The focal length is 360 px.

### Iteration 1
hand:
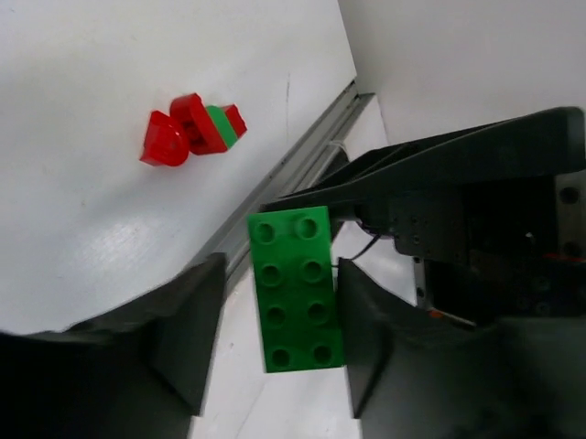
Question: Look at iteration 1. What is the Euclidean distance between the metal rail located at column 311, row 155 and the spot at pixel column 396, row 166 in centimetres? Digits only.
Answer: 42.8


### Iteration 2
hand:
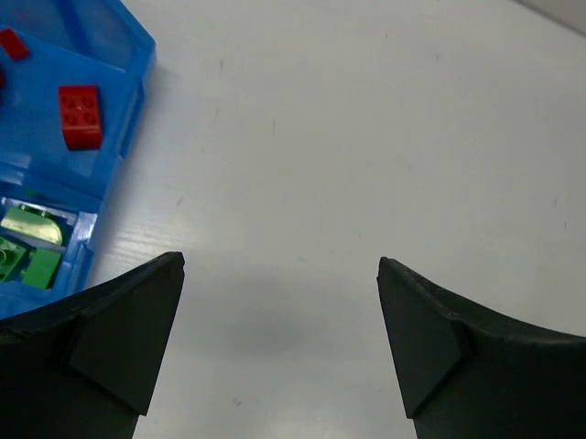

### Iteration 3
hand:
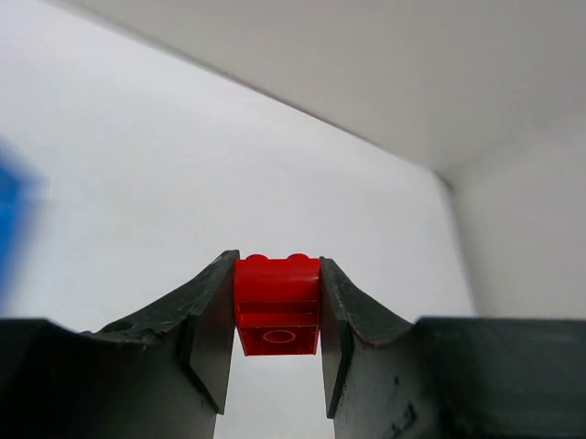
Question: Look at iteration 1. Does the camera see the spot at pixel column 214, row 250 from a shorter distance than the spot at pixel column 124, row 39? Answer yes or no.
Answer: no

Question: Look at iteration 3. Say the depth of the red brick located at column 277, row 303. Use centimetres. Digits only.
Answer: 13.0

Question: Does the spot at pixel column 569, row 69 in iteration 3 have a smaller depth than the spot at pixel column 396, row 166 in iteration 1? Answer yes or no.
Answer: no

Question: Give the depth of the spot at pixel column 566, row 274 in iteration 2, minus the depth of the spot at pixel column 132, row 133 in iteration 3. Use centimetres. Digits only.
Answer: 7.0

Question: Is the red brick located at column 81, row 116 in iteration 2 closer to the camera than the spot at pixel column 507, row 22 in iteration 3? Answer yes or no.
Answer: yes

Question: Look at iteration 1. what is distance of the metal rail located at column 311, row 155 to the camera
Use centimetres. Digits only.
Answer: 56.4

